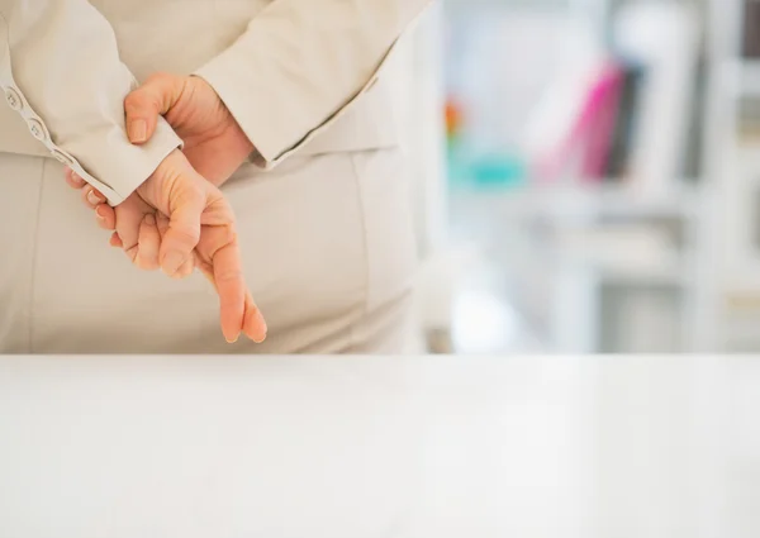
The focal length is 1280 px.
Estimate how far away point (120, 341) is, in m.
1.381
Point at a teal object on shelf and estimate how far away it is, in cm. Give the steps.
Position in the image: (484, 171)
Opposite edges: (449, 168), (526, 174)
Span in pixels = √((526 - 449)² + (174 - 168)²) = 77 px
Physical span ≈ 18.0 cm
Distance from the camera = focal length × physical span / span in pixels = 1280 × 18.0 / 77 = 299.2 cm
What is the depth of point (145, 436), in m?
1.148
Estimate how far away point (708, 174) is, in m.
2.763
